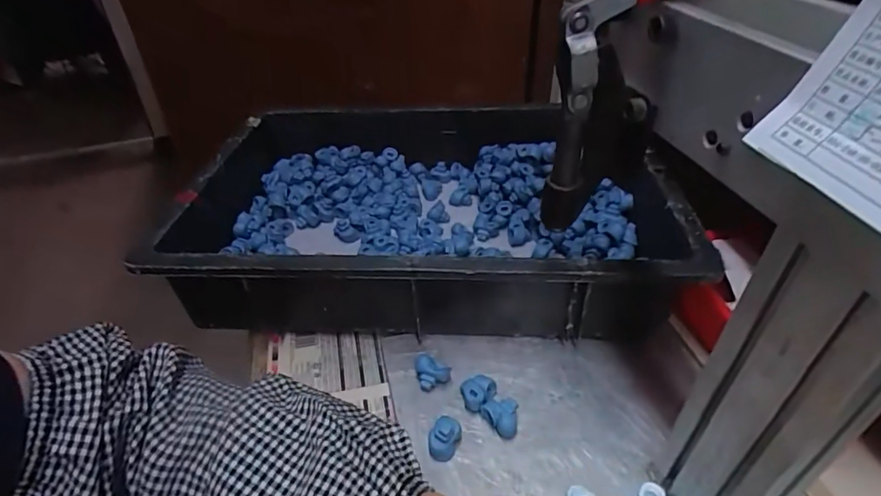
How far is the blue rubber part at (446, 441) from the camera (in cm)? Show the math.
Edge pixels: (444, 415), (444, 462)
True size ≈ 3.3 cm
Size in pixels = 462 − 415 = 47 px
Focal length ≈ 500 px
Depth = focal length × true size ÷ size in pixels = 500 × 3.3 ÷ 47 = 35.1 cm
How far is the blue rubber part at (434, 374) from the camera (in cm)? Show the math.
Edge pixels: (428, 353), (428, 391)
True size ≈ 3.1 cm
Size in pixels = 391 − 353 = 38 px
Depth = focal length × true size ÷ size in pixels = 500 × 3.1 ÷ 38 = 40.8 cm
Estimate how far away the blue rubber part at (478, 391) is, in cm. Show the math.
Edge pixels: (478, 374), (478, 412)
True size ≈ 2.9 cm
Size in pixels = 412 − 374 = 38 px
Depth = focal length × true size ÷ size in pixels = 500 × 2.9 ÷ 38 = 38.2 cm
